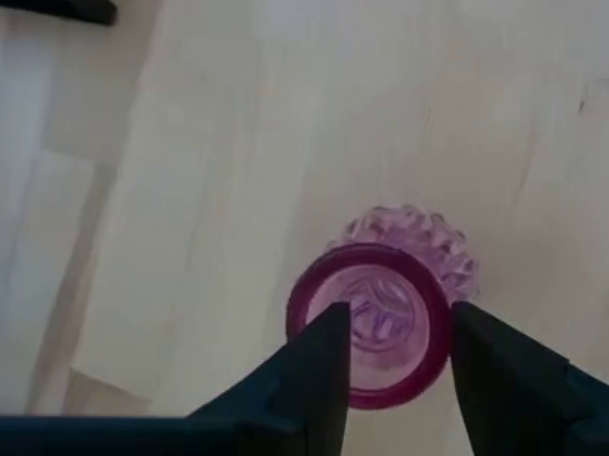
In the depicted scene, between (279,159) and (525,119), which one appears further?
(279,159)

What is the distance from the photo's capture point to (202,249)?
23.8 cm

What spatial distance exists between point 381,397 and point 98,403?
0.199m

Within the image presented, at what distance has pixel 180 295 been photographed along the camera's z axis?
0.242 meters

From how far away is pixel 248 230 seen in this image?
0.231 m

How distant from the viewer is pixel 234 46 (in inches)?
9.08

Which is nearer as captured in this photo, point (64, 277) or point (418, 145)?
point (418, 145)

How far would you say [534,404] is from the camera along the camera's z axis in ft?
0.206

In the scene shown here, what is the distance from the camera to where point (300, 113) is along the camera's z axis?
0.223 metres

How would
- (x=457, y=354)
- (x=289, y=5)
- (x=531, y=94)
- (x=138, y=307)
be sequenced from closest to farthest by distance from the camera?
(x=457, y=354) < (x=531, y=94) < (x=289, y=5) < (x=138, y=307)

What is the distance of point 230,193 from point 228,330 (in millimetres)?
66

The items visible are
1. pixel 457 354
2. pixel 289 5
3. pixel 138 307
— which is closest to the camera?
pixel 457 354

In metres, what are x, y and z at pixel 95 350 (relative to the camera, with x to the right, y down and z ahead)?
(-0.106, 0.063, 0.255)

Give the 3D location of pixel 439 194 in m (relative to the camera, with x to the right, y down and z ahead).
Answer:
(0.059, -0.015, 0.206)

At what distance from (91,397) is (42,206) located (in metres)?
0.102

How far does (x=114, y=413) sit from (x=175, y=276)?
0.080 meters

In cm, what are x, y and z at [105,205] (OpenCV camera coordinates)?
(-9.8, -1.1, 25.1)

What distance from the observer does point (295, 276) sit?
0.226 m

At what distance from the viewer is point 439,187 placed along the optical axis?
0.678 ft

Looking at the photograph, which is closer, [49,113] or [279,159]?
[279,159]

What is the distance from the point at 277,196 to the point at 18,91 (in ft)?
0.490

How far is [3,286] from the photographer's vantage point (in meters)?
0.269
